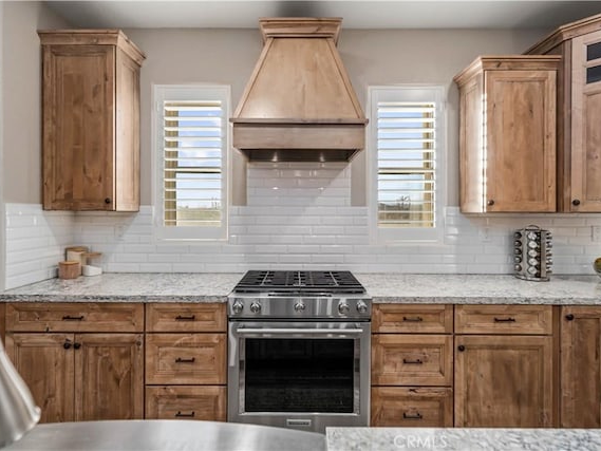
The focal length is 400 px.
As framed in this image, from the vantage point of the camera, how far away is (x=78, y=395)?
7.43 ft

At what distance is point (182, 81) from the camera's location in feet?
9.96

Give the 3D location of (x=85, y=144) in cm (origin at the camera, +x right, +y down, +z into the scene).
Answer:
(-141, -53, 264)

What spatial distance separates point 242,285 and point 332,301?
0.56m

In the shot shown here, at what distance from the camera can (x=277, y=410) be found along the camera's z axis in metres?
2.22

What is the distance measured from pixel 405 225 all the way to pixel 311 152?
94cm

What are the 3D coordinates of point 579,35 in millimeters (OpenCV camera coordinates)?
(1736, -1184, 2515)

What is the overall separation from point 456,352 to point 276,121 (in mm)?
1667

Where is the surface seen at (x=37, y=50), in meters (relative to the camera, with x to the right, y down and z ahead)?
(-1.68, -1.12, 2.59)

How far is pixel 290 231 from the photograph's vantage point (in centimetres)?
303

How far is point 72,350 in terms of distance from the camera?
2.26m

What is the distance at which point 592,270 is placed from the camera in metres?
2.98

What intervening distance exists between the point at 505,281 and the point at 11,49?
11.1 ft

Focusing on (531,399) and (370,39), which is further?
(370,39)

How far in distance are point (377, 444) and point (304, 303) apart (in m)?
1.49

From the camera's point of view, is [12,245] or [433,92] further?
[433,92]

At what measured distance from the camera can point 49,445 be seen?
859 mm

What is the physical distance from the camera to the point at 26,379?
2244 mm

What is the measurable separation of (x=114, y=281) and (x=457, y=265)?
8.01 ft

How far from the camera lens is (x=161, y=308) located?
89.3 inches

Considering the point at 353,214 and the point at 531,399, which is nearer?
the point at 531,399
